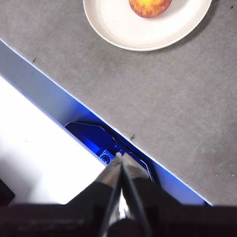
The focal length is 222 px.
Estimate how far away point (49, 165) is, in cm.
35.6
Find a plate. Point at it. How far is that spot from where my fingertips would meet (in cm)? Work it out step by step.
Where the fingertips would meet: pixel (122, 160), depth ≈ 13.4 cm
Plate: pixel (123, 27), depth ≈ 36.4 cm
Forward = object depth - fingertip depth = 36.4 - 13.4 = 23.0 cm
Right of the fingertips ≈ 0.2 cm
Down from the fingertips ≈ -17.3 cm
Straight-line distance = sqrt(forward^2 + right^2 + down^2) = sqrt(23.0^2 + 0.2^2 + (-17.3)^2) = 28.8 cm
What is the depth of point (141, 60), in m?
0.353
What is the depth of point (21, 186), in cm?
36.1
